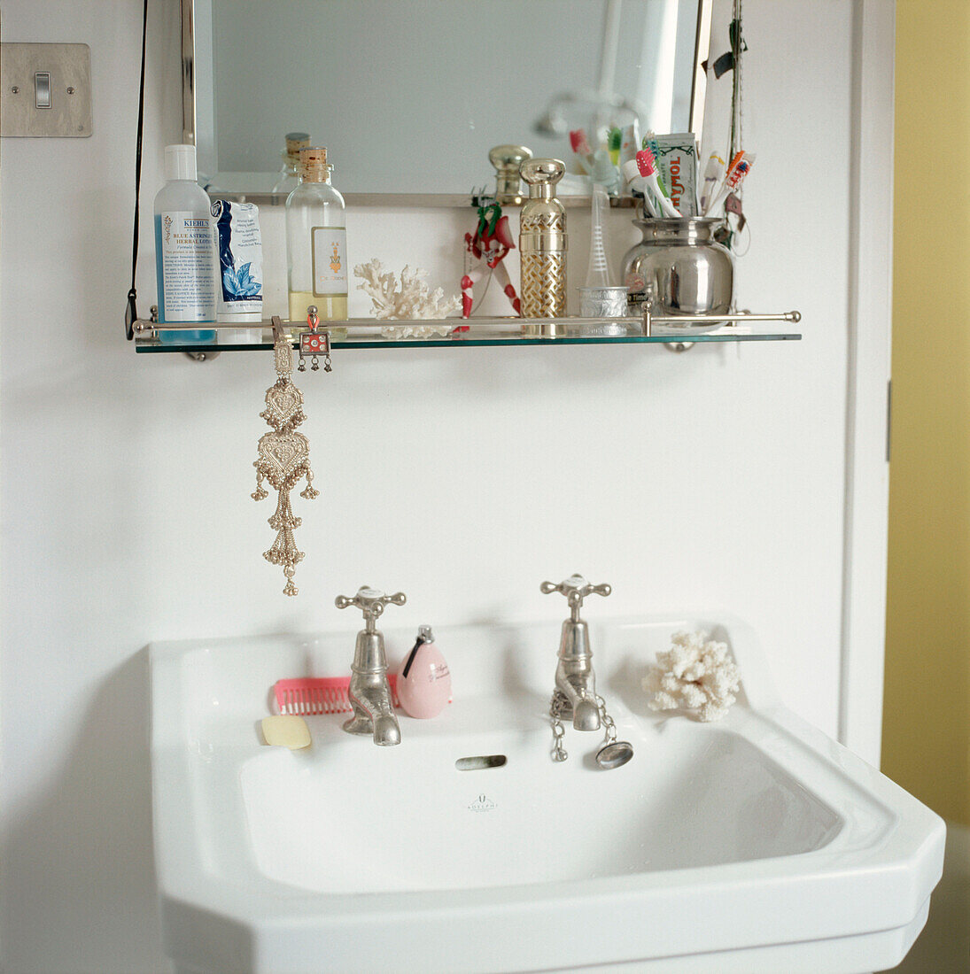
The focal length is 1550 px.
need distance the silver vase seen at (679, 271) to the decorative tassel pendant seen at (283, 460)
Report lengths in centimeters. 40.5 cm
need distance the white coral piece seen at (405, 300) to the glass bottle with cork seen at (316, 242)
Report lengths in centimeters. 9.5 cm
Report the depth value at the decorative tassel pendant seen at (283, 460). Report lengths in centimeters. 137.0 cm
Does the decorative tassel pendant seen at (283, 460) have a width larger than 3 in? No
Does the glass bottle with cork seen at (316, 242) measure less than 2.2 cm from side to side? No
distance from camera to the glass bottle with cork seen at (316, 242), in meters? 1.385 m
